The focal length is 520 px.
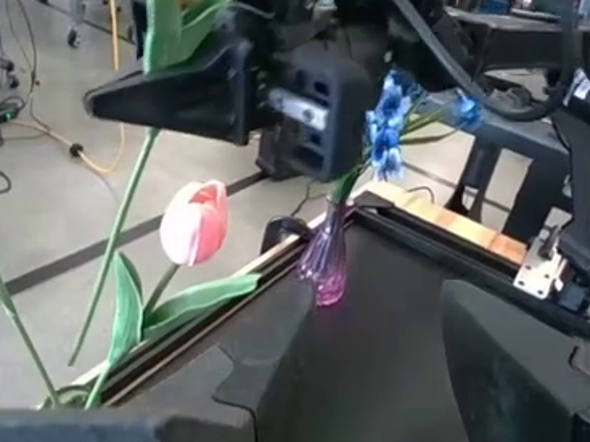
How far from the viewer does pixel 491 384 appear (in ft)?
0.262

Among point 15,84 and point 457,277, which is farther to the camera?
point 15,84

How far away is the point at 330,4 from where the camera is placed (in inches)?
12.09

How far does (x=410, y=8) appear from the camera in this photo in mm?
318

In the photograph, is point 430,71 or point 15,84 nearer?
point 430,71

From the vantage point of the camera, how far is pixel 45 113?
296.1cm

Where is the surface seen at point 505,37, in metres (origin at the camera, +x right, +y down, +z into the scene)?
(0.165, -0.143, 0.391)

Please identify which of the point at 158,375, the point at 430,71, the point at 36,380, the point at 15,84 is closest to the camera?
the point at 430,71

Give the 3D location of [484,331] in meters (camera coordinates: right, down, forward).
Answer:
(0.030, 0.018, 0.081)

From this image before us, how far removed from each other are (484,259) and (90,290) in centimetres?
145.6

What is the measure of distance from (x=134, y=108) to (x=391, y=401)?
1.438ft

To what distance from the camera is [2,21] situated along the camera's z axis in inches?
153.24

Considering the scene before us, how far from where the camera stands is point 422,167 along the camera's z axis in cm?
312.0

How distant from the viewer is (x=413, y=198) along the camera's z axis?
0.972 meters

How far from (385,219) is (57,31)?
4034mm

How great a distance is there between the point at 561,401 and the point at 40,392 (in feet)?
5.440

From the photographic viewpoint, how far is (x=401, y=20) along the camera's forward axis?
13.55 inches

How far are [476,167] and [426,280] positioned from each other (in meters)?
1.862

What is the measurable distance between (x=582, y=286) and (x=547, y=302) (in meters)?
0.055

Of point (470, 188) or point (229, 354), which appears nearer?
point (229, 354)

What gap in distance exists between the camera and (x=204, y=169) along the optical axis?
2.739 m

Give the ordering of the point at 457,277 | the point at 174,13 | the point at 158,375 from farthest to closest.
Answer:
the point at 457,277 > the point at 158,375 > the point at 174,13

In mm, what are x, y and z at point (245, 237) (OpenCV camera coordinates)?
(-210, 68, 2278)
